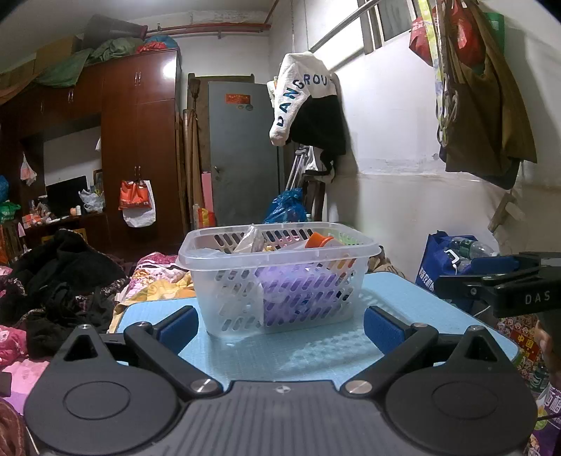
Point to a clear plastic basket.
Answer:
[224, 245]

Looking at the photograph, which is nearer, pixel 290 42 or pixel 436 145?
pixel 436 145

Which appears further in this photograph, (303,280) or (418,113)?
(418,113)

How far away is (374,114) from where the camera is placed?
3.668ft

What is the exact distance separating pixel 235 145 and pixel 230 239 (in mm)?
2416

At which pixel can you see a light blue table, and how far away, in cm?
(315, 354), 31.5 cm

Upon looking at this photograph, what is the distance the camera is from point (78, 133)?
6.846ft

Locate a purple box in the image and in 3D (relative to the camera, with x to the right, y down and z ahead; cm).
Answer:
(298, 291), at (2.4, 5.5, 35.1)

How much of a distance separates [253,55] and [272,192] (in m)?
1.77

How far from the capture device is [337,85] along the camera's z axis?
4.501ft

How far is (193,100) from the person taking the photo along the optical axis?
2475 mm

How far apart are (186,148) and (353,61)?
1.90m

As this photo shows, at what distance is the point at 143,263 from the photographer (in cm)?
121.3

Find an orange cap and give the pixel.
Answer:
(317, 241)

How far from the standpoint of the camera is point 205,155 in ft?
8.45

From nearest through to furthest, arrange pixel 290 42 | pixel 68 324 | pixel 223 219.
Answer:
pixel 68 324, pixel 290 42, pixel 223 219

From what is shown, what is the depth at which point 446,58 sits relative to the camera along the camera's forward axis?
0.43 m

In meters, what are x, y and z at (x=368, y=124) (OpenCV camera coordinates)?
(0.453, -0.649, 1.186)

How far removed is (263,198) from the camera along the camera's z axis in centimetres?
284.9

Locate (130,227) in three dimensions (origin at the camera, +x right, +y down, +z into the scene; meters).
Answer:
(-1.415, -0.220, 2.182)

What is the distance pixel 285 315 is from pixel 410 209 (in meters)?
0.88
